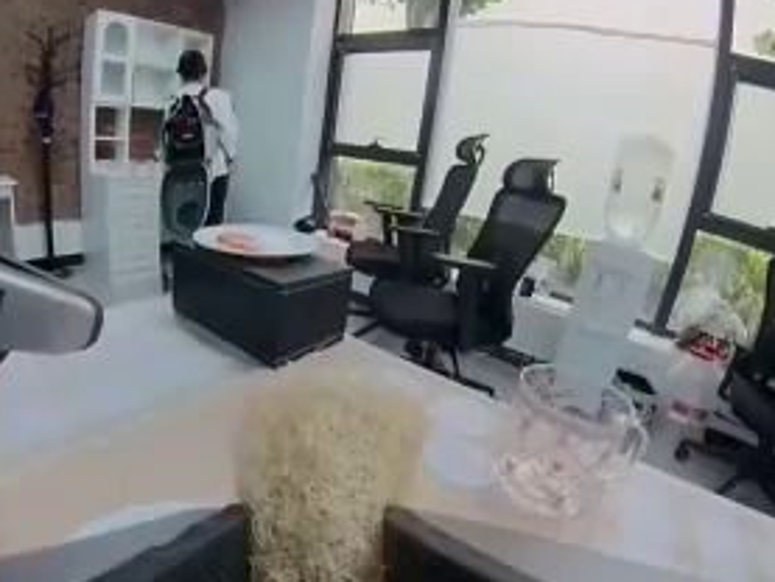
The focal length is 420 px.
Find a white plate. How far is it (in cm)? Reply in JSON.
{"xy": [272, 244], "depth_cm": 48.7}
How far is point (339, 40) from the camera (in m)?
2.852
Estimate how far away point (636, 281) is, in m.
1.589
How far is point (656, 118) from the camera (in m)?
1.821
